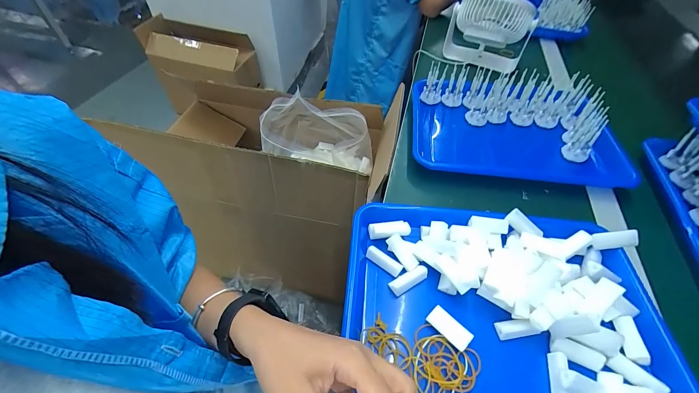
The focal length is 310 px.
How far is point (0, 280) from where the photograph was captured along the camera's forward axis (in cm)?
15.1

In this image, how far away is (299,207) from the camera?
660mm

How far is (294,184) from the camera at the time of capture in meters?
0.62

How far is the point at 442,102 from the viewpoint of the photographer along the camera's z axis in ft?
1.96

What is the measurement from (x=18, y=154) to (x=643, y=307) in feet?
1.80

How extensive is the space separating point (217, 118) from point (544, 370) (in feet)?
3.32

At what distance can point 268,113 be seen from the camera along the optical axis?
0.62m

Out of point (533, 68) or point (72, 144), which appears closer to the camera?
point (72, 144)

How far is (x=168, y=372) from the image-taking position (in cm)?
22.4

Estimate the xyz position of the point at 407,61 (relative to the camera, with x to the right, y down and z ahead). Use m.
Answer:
(0.202, -0.470, 1.066)

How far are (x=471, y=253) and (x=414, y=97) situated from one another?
0.36 meters

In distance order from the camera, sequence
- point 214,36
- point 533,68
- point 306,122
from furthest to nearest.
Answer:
point 214,36 > point 306,122 > point 533,68

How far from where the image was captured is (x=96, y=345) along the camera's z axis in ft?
0.59

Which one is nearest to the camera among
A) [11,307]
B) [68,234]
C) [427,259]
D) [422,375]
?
[11,307]

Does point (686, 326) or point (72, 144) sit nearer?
point (72, 144)

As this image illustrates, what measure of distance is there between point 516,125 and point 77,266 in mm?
633

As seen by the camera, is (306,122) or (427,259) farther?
(306,122)

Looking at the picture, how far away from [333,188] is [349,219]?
89 mm

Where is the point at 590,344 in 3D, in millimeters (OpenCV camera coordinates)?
(247, 151, 315)

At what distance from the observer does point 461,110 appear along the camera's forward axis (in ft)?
1.96

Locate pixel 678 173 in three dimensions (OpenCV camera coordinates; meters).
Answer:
(0.522, -0.037, 0.487)

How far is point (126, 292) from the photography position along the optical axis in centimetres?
20.3

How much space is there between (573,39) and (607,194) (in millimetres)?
539
